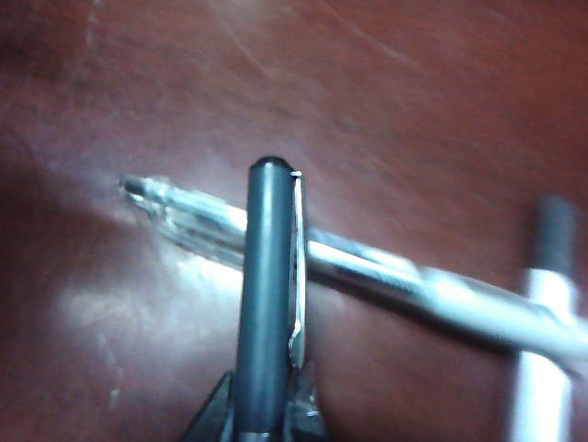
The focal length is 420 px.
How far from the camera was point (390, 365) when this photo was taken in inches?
4.59

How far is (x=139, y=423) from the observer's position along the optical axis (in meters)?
0.113

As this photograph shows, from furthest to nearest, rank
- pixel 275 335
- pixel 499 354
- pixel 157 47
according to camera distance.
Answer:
pixel 157 47 > pixel 499 354 > pixel 275 335

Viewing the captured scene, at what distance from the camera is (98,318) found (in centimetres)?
12.0

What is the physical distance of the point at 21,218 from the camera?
0.128 metres

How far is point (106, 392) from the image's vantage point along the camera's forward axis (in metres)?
0.115

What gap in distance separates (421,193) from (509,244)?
0.029 meters

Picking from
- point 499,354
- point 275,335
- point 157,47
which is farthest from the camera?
point 157,47

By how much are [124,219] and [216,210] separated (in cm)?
2.9

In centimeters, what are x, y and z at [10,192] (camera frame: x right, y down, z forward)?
(-8.5, -0.8, 13.0)

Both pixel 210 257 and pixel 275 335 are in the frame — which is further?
pixel 210 257

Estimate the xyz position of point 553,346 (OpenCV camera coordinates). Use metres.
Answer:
(0.065, 0.032, 0.107)

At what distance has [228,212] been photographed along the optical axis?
12.2 cm

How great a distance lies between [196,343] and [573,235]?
0.112 metres

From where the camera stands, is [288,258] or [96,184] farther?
[96,184]

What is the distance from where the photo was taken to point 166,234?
127 millimetres

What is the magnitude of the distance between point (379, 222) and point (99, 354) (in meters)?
0.087

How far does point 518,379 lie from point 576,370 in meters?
0.017

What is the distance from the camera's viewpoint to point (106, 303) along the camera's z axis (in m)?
0.121

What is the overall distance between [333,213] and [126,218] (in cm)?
6.2

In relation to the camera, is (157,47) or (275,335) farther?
(157,47)

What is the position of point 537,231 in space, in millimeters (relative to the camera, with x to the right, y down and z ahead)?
(71, 3, 124)

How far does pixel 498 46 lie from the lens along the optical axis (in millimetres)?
145
